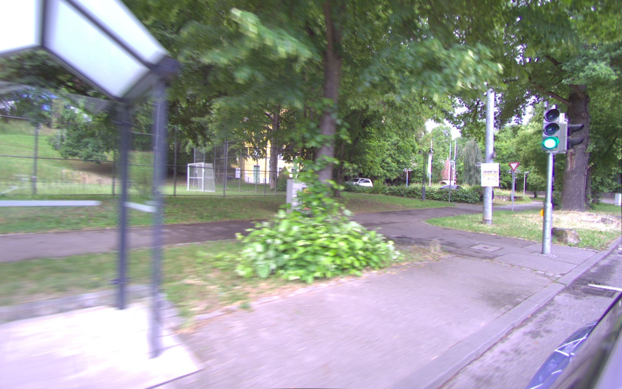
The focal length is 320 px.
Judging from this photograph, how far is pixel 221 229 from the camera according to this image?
348 inches

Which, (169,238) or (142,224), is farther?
(142,224)

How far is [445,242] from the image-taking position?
329 inches

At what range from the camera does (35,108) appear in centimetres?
6485

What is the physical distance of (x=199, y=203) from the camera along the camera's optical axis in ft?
39.6

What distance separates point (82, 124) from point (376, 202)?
14.6 metres

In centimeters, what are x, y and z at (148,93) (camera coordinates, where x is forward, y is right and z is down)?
(320, -157, -93)

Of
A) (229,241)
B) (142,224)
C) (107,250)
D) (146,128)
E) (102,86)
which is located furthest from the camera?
(146,128)

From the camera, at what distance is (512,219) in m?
13.1

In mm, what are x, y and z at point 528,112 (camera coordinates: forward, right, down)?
(22939, 15799, -5379)

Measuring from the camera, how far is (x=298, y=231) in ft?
17.3

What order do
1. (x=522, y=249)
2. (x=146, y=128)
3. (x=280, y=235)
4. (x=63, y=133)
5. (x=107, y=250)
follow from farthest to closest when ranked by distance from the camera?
(x=63, y=133)
(x=146, y=128)
(x=522, y=249)
(x=107, y=250)
(x=280, y=235)

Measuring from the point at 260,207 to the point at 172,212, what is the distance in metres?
3.74

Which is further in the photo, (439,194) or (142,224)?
(439,194)

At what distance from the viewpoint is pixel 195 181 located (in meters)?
26.1

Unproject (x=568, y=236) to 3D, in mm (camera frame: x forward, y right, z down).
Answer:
(8965, 7298, 1229)

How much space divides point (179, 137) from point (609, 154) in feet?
93.1

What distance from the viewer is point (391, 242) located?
24.4ft

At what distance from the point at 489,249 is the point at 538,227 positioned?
18.1ft

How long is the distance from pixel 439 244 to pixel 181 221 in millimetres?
7372

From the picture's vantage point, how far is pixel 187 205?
37.7ft

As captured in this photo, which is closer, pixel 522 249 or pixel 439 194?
pixel 522 249

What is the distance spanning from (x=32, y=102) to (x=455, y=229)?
83361 millimetres
